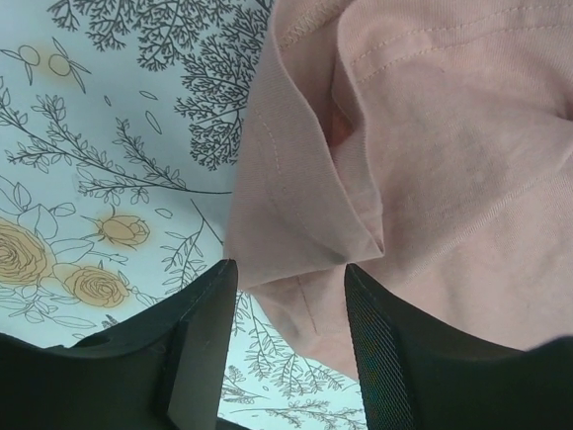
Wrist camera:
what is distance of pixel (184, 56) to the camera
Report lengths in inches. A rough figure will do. 5in
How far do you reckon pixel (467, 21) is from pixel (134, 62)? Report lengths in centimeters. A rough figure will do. 11cm
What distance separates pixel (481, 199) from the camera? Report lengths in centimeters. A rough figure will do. 13cm
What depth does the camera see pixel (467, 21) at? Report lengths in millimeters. 123mm
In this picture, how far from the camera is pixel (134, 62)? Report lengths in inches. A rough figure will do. 5in
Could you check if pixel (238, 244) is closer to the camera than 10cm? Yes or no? no
